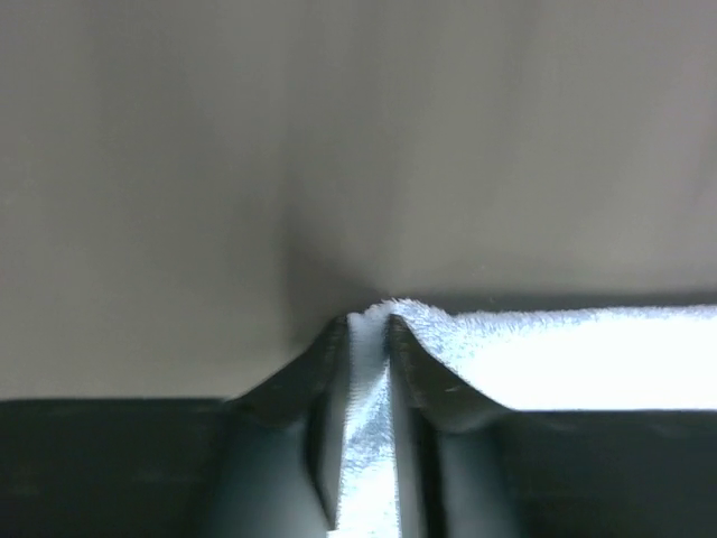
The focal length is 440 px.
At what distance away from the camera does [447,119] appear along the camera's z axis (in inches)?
5.40

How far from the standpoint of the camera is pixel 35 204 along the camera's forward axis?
106 mm

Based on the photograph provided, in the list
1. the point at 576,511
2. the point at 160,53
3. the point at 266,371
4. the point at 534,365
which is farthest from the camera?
the point at 534,365

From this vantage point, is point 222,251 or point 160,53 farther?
point 222,251

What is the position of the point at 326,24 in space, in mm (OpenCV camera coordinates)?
(-10, -65, 115)

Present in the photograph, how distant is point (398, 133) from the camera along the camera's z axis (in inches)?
5.24

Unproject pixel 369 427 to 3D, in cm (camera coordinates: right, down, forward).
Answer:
(0.2, 5.4, 15.0)

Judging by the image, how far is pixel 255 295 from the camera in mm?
136

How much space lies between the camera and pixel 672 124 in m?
0.172

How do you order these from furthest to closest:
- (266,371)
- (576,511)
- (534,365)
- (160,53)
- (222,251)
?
(534,365)
(266,371)
(222,251)
(160,53)
(576,511)

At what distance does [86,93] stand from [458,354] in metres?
0.136

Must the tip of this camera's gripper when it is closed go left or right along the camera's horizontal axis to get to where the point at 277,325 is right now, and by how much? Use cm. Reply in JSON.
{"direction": "left", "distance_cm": 2.9}

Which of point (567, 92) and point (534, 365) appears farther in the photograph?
point (534, 365)

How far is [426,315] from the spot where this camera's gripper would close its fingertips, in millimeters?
23

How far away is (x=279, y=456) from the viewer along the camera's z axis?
48 millimetres

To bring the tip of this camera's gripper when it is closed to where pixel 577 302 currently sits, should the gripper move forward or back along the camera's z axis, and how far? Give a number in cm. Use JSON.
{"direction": "forward", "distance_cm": 4.1}

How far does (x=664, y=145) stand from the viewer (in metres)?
0.175

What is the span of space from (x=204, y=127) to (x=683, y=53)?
6.79 inches

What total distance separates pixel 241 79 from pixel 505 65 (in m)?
0.082

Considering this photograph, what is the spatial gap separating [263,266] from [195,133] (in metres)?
0.042

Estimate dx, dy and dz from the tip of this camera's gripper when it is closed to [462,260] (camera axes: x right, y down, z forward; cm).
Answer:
(3.5, -2.2, 1.1)

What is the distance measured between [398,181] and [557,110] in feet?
0.207

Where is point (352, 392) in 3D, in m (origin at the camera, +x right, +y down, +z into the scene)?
(-0.004, 0.041, 0.145)

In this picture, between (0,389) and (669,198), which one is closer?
(0,389)

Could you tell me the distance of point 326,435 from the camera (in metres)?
0.070

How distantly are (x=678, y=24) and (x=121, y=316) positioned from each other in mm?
210

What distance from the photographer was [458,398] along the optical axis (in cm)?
7.9
